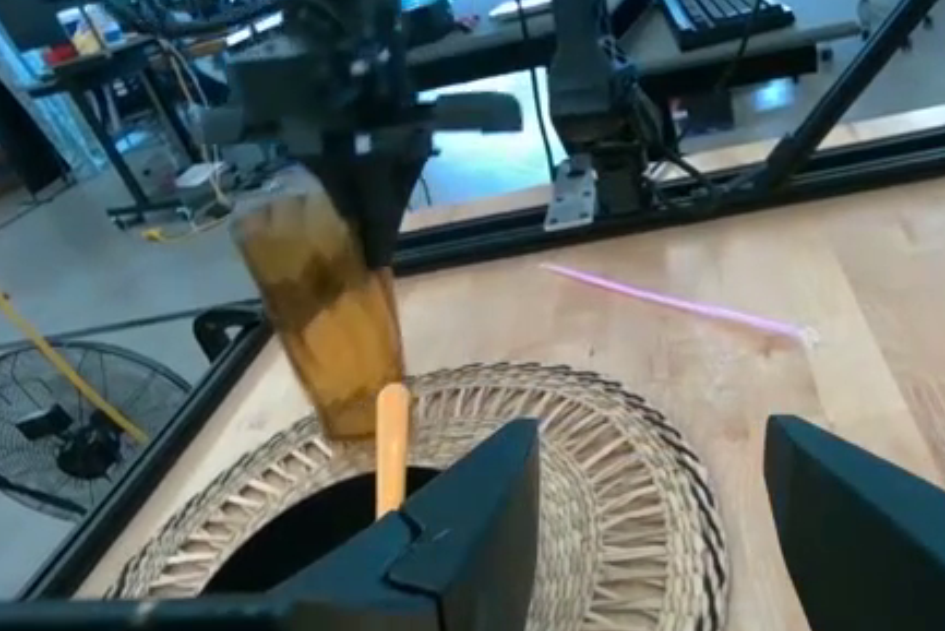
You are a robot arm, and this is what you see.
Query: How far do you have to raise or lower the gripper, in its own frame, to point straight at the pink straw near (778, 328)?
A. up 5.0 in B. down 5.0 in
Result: B
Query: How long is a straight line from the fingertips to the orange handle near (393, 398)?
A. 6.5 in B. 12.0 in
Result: B
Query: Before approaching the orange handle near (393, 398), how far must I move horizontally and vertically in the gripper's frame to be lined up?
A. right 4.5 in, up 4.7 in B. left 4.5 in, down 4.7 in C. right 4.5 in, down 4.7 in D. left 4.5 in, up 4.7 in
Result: B
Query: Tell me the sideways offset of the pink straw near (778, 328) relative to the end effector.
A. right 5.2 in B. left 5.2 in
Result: A
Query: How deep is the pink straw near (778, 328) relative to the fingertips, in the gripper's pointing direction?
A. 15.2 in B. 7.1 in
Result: A
